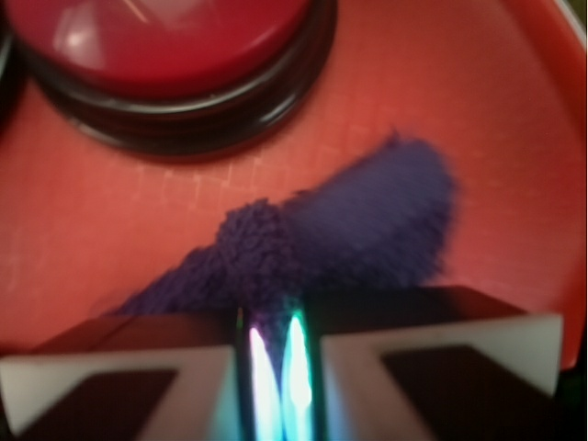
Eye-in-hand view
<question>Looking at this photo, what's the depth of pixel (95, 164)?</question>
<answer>About 89 mm from the camera.</answer>
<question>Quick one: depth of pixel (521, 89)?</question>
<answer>About 103 mm from the camera.</answer>
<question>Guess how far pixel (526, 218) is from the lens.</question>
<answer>I'd say 102 mm.</answer>
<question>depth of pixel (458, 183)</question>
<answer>The depth is 99 mm.</answer>
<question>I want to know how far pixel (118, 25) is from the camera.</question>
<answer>Estimated at 61 mm.</answer>
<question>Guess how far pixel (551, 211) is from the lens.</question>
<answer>103 mm from the camera.</answer>
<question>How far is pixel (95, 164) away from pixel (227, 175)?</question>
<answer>About 40 mm, straight-line.</answer>
